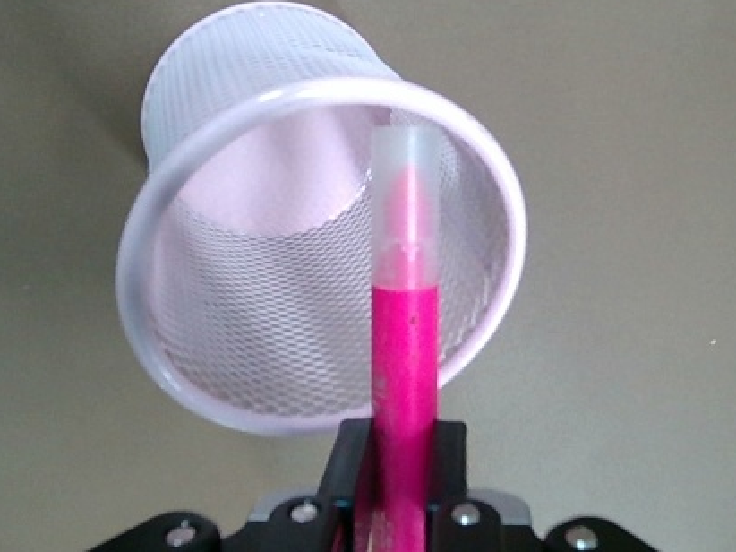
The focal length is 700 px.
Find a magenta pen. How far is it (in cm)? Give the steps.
Position in the image: (405, 151)
Edges: (373, 383), (436, 383)
Apparent size = 436 - 373 = 63 px
Actual size ≈ 1.3 cm
Depth = focal length × actual size / apparent size = 700 × 1.3 / 63 = 14.4 cm
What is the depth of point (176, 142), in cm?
13.7
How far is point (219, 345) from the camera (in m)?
0.180
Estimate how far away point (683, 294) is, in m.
0.352
